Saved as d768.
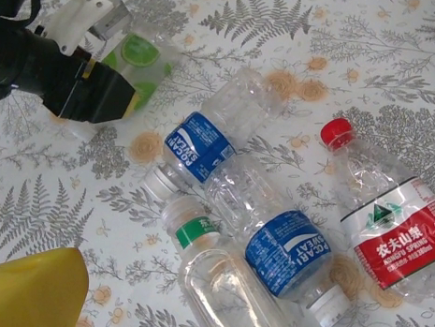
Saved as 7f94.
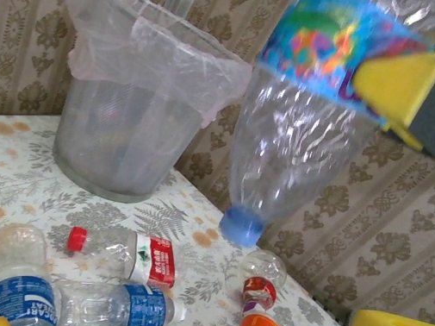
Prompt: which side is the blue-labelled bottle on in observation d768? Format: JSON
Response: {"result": "right"}

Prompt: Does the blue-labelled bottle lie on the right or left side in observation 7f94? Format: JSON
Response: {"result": "left"}

